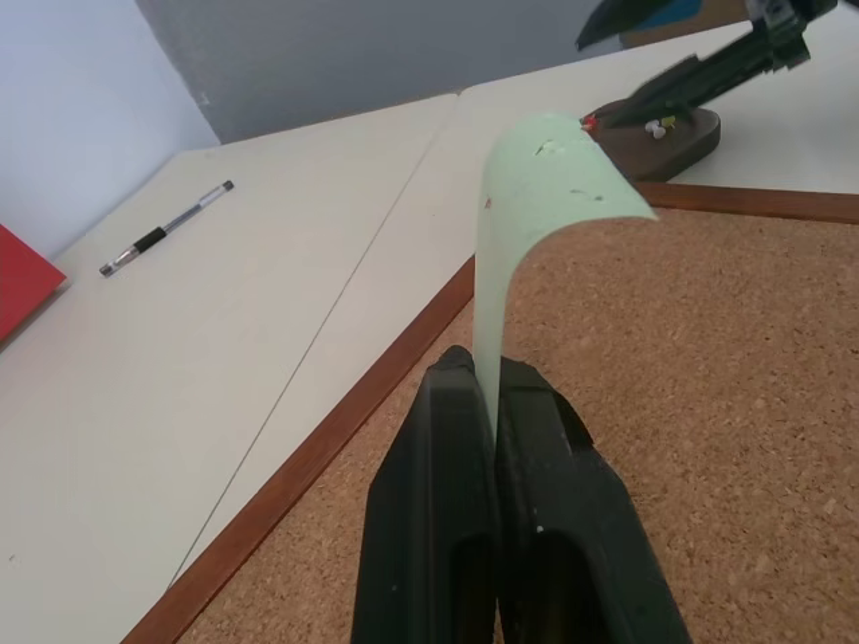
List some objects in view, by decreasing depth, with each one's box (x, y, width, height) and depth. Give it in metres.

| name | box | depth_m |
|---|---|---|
| black pen | [99, 181, 135, 97] | 0.473 |
| red folder | [0, 225, 66, 116] | 0.439 |
| dark brown tray | [591, 101, 130, 80] | 0.291 |
| push pin | [644, 121, 23, 19] | 0.291 |
| brown cork board | [180, 212, 679, 432] | 0.185 |

